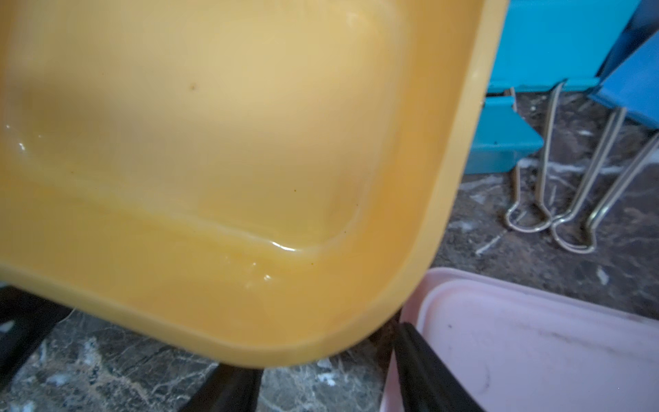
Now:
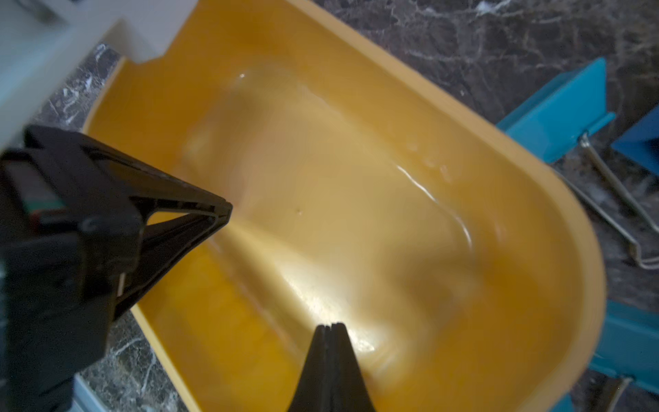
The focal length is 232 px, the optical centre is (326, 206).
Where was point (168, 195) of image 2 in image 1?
moved
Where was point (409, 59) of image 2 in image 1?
out of view
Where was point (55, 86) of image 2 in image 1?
moved
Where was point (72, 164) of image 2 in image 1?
moved
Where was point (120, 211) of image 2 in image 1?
moved
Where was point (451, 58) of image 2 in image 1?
out of view
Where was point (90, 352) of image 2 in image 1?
moved
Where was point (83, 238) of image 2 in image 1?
moved
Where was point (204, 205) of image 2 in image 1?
moved
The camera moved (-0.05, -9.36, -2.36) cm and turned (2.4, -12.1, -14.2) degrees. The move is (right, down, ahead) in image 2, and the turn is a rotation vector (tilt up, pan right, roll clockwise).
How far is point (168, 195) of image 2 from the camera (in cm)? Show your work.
Same point in image 1: it moved, so can't triangulate
Depth by eye ≈ 9.6 cm
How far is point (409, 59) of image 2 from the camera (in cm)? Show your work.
Same point in image 1: out of view, so can't triangulate
Depth by eye ≈ 15.7 cm
